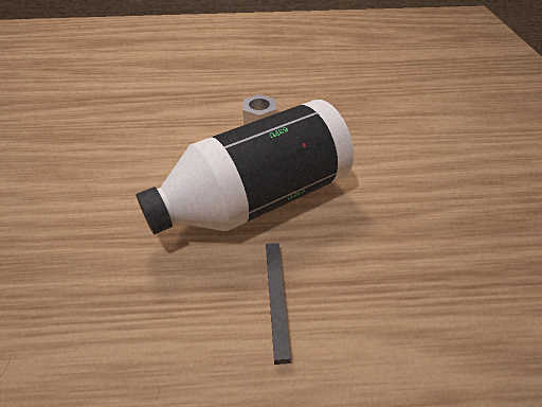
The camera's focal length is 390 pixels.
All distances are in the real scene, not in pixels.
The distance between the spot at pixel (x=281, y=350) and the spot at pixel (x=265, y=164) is 11.6 cm.
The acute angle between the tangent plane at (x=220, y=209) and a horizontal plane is 78°.
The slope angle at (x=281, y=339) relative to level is 0°.
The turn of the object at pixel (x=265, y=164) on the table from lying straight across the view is 32°.
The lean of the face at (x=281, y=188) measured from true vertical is 11°.
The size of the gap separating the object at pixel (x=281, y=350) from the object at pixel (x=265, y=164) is 2.0 cm.
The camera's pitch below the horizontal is 47°.
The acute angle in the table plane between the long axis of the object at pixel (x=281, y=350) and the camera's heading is 4°.
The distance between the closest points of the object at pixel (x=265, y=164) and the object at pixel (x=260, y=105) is 4.8 cm.
